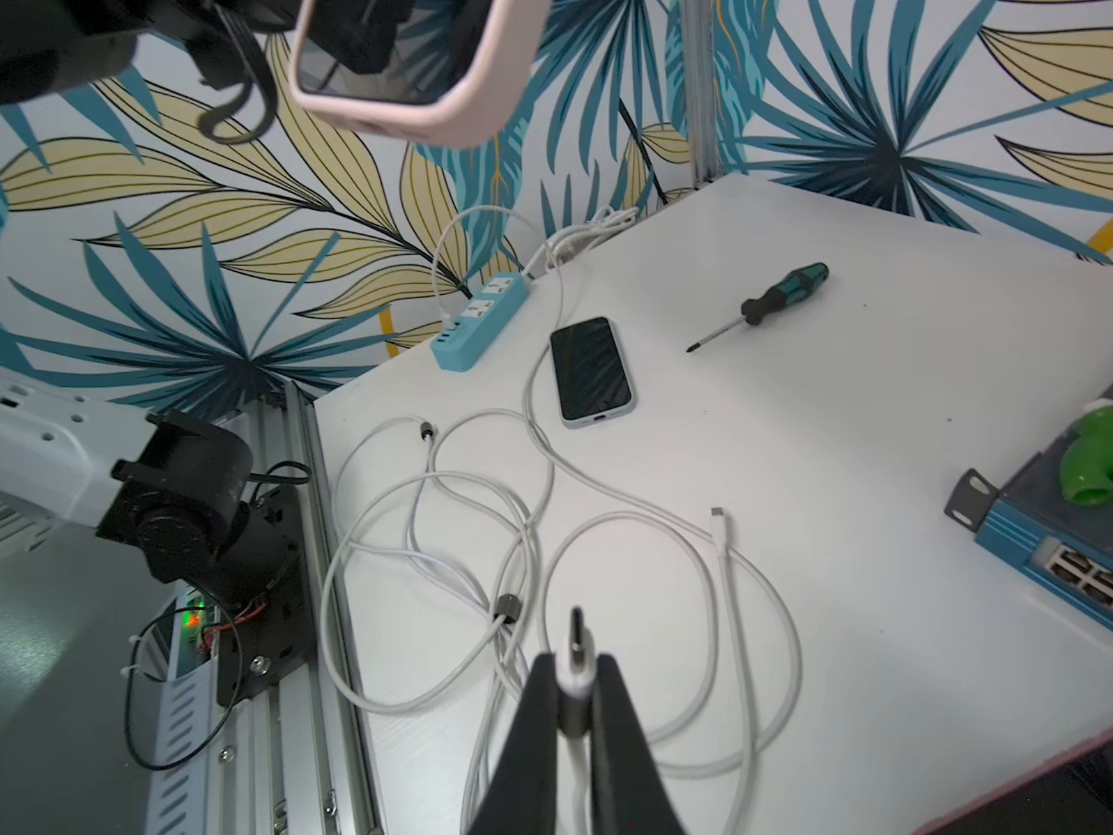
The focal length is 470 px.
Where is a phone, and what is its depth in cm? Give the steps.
Pixel: (594, 389)
Edges: (556, 381), (624, 361)
Span in the image = √((624 − 556)² + (381 − 361)²) = 71 px
True span ≈ 7.3 cm
Distance = focal length × true span ÷ span in the image = 470 × 7.3 ÷ 71 = 48.3 cm
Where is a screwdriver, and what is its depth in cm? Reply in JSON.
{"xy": [803, 279], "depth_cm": 47.8}
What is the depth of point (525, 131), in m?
0.652
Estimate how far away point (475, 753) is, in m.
0.280
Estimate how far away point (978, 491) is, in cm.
28.4
